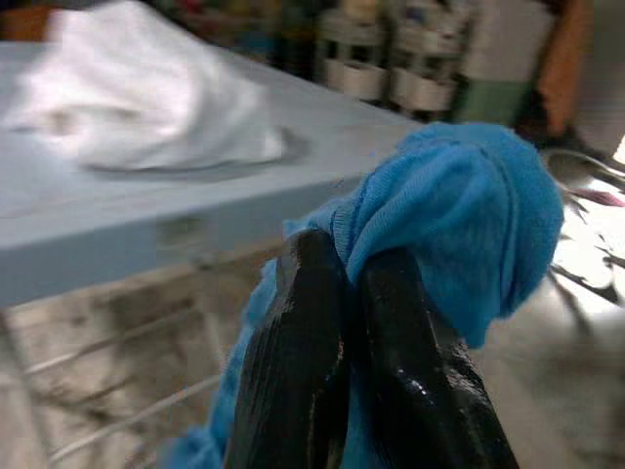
Q: farther from camera: the spot at (191, 67) or the blue cloth at (460, 214)?
A: Between the spot at (191, 67) and the blue cloth at (460, 214), the greater distance from the camera belongs to the spot at (191, 67).
Q: Need to know the nearer one: the spot at (121, 397) or the spot at (102, 160).
A: Weighing the spot at (121, 397) against the spot at (102, 160) for camera distance, the nearer is the spot at (102, 160).
Q: the camera and the spot at (545, 183) less than 200mm apart? (yes/no)
A: Yes.
